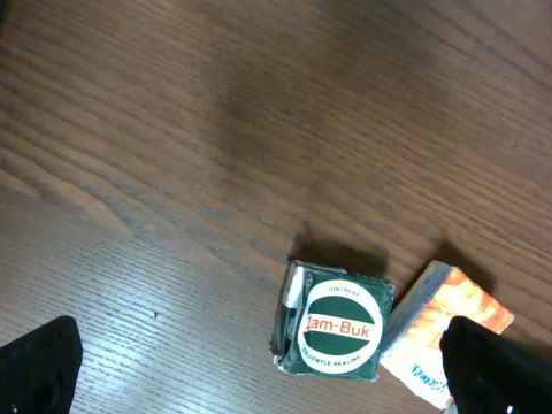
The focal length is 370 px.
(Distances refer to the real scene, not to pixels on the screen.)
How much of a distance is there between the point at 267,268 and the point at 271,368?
0.066 meters

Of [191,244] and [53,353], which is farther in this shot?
[191,244]

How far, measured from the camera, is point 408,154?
0.816ft

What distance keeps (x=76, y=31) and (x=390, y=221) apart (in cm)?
22.9

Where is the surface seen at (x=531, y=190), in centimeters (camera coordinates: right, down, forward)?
(17.4, -1.1, 26.1)

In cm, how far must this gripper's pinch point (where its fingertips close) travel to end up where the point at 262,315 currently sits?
15.0

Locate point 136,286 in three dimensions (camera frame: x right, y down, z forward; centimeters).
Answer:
(-8.8, 5.0, 22.9)

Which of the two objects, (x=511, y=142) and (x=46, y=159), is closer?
(x=46, y=159)

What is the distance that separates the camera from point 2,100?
0.703 ft

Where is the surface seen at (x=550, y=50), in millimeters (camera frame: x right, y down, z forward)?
(184, -106, 258)

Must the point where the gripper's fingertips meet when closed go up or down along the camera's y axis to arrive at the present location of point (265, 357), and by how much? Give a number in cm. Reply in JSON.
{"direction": "down", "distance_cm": 6.4}

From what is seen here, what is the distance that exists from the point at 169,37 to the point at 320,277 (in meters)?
0.171

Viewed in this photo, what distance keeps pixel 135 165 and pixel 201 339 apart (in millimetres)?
118

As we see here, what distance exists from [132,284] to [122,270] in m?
0.011

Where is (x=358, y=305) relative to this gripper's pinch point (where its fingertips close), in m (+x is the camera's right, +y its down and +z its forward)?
(0.053, 0.023, 0.124)

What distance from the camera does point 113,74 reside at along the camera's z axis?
222 mm

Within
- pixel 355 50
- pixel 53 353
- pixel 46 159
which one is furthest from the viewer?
pixel 355 50

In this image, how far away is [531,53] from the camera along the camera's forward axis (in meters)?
0.257

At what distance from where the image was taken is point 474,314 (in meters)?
0.228

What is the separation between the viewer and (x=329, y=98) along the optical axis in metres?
0.240

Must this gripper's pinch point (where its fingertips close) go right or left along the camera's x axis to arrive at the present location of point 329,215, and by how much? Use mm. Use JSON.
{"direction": "right", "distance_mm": 40}

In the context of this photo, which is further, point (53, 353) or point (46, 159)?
point (46, 159)

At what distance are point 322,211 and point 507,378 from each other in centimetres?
17.5

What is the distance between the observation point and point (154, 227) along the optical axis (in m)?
0.229

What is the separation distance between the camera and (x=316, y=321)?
0.214 meters

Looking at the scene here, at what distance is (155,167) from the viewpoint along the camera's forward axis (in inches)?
8.97

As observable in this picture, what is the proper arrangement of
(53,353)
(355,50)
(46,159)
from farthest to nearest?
(355,50), (46,159), (53,353)
